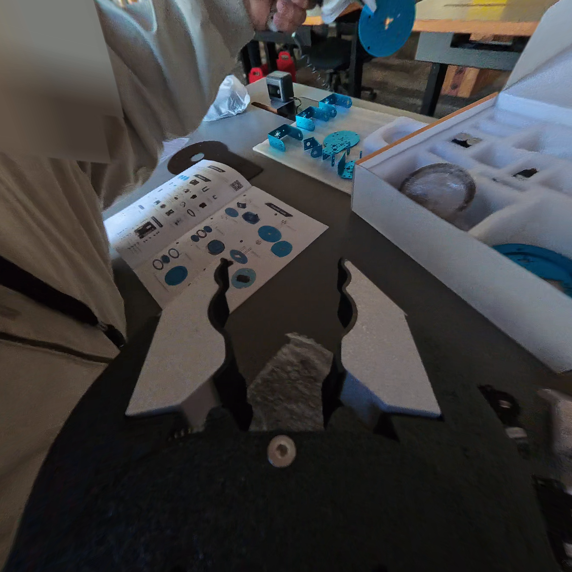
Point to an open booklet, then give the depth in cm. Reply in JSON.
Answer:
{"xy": [216, 222], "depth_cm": 45.8}

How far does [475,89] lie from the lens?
6.567ft

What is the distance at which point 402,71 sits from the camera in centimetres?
254.1

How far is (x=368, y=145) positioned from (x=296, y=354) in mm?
459

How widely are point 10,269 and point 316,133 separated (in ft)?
1.98

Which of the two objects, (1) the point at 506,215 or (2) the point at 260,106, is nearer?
(1) the point at 506,215

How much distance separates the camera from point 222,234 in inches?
17.28

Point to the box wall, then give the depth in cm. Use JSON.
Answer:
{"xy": [433, 247], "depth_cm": 30.3}

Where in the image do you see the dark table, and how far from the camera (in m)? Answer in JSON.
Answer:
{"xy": [309, 294], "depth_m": 0.339}

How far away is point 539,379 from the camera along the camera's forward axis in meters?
0.24

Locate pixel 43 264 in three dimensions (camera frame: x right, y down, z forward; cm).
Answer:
(-21.5, -1.9, 21.2)

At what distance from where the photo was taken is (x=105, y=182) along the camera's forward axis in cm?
37.2

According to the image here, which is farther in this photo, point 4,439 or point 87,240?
point 87,240

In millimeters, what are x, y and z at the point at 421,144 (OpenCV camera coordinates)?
(213, -222, 378)

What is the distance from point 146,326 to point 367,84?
3.35m

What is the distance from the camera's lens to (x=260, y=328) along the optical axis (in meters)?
0.32

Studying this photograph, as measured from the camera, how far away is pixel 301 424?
0.20 m

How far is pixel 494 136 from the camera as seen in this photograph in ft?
1.19

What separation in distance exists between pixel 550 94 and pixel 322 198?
36.1 cm
